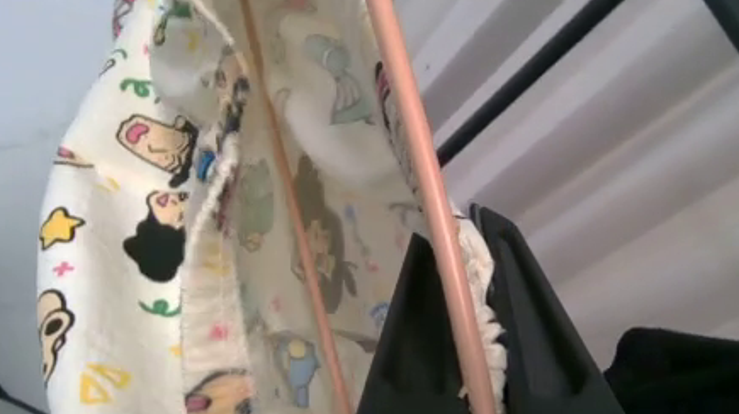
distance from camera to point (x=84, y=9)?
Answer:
about 147.7 centimeters
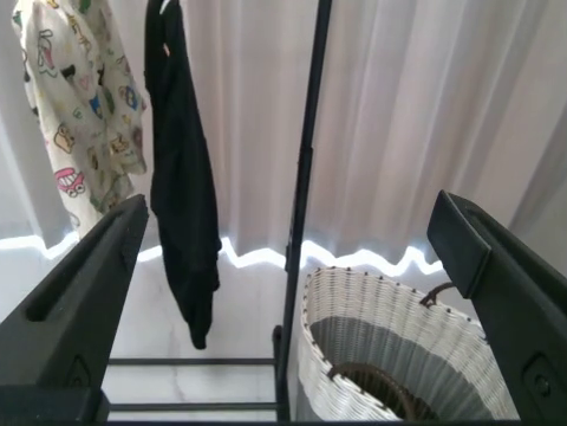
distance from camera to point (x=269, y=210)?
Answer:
about 125.1 centimeters
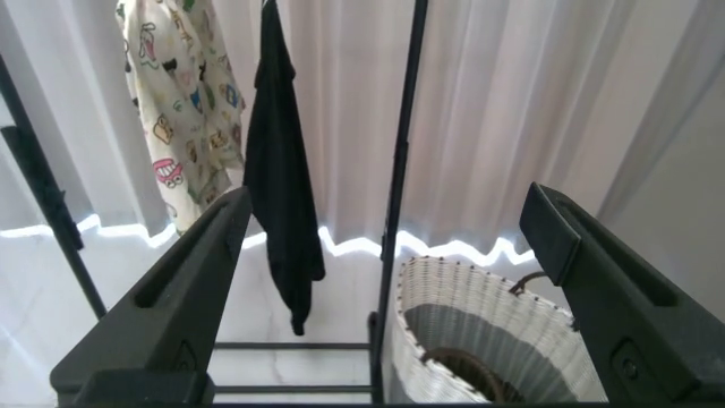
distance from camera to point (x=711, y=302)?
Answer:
about 103.3 centimeters
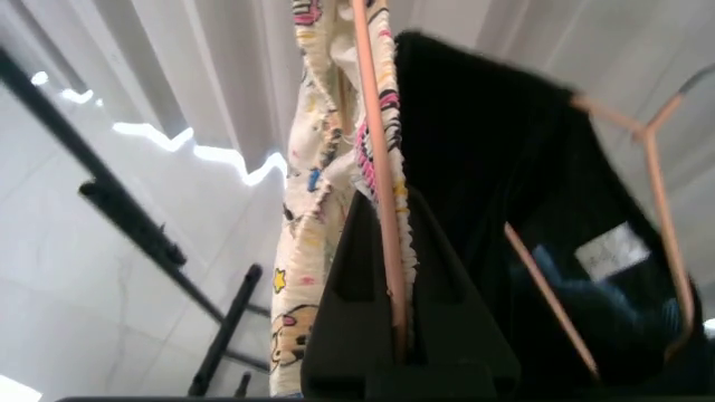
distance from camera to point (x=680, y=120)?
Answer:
about 57.5 centimeters
